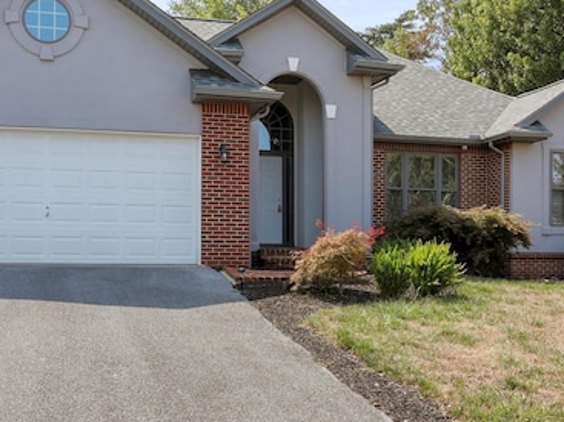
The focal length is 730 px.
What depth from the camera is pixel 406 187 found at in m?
17.3

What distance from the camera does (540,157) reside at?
1713 centimetres

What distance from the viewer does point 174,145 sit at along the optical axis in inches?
500

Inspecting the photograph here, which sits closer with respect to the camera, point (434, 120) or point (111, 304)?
point (111, 304)

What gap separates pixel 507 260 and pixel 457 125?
356 cm

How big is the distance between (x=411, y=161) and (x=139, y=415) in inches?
491

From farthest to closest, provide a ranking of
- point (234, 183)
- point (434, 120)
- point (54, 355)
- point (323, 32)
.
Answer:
point (434, 120), point (323, 32), point (234, 183), point (54, 355)

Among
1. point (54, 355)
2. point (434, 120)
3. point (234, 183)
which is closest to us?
point (54, 355)

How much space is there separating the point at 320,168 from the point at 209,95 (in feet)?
14.1

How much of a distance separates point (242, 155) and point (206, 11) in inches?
1212

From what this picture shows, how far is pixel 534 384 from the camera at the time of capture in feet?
22.6

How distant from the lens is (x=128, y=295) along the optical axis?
1026 centimetres

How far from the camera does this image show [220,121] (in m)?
12.8

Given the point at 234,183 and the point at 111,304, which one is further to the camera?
the point at 234,183

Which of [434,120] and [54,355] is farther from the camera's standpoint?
[434,120]

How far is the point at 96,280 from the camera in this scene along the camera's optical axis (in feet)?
36.4

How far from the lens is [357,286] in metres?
12.4

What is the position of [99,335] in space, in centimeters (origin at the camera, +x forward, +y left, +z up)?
(810, 200, -135)

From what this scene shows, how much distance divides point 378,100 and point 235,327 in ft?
35.8

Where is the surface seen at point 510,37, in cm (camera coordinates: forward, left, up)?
(2737, -862, 655)

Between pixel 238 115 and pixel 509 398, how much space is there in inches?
302

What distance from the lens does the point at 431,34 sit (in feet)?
141

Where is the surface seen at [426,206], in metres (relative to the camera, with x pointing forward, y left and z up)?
(16.19, -3.17, 0.11)
